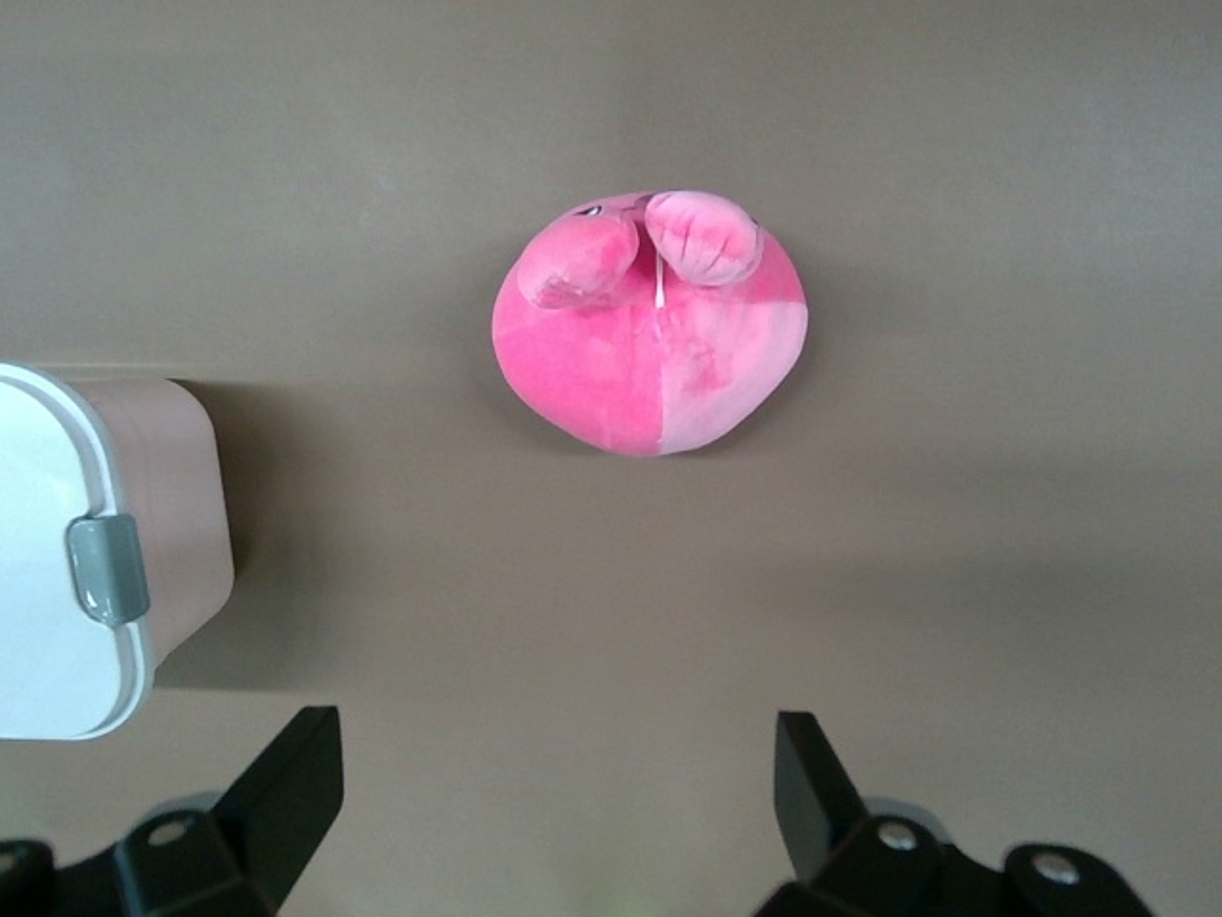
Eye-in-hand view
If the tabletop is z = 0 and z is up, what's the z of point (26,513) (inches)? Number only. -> 6.1
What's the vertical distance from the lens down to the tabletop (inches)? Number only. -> 20.4
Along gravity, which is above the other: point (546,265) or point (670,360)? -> point (546,265)
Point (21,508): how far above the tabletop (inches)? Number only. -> 6.1
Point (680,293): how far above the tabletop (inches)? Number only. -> 5.3
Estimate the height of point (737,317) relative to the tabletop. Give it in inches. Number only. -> 4.8
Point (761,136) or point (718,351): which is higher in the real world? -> point (718,351)
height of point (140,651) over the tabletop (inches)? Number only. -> 5.6
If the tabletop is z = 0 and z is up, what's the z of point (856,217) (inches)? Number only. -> 0.0
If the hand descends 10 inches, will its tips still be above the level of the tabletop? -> Yes.
